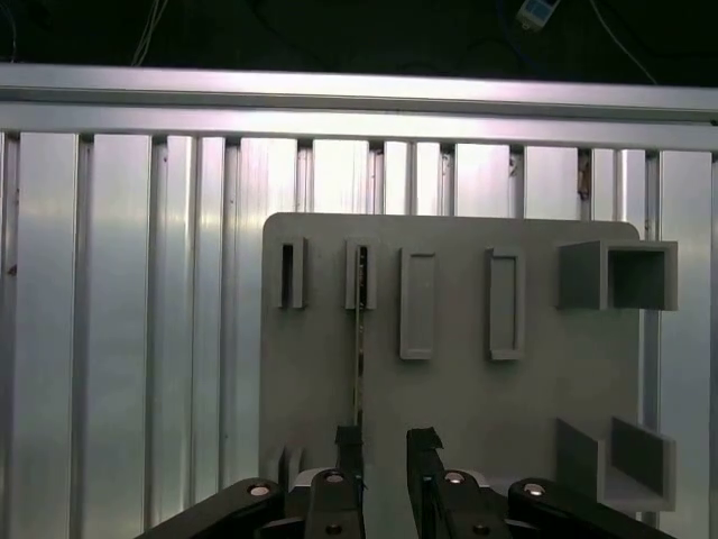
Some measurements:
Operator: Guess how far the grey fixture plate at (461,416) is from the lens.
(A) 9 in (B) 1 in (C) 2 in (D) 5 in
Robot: A
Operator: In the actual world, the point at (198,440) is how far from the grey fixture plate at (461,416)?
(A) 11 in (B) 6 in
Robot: B
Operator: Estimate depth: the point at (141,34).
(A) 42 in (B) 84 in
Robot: A
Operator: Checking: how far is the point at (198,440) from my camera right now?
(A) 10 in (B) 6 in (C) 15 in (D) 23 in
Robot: A
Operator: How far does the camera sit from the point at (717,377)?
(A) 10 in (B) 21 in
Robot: A
